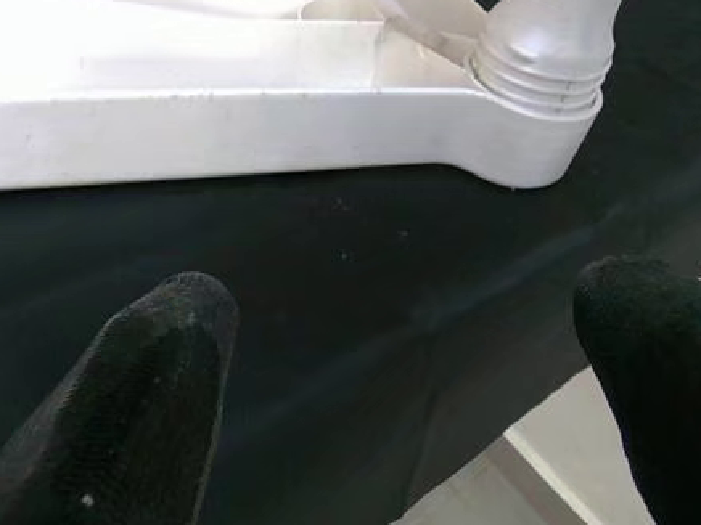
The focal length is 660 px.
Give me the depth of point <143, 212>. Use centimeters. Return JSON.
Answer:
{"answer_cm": 27.2}
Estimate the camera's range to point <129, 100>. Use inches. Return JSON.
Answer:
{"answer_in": 9.9}
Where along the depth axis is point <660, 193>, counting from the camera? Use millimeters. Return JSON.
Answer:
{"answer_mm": 355}
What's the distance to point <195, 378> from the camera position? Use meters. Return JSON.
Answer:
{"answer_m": 0.083}
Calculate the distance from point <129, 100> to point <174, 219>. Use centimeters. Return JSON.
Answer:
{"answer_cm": 5.1}
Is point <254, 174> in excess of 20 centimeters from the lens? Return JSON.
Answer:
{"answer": true}
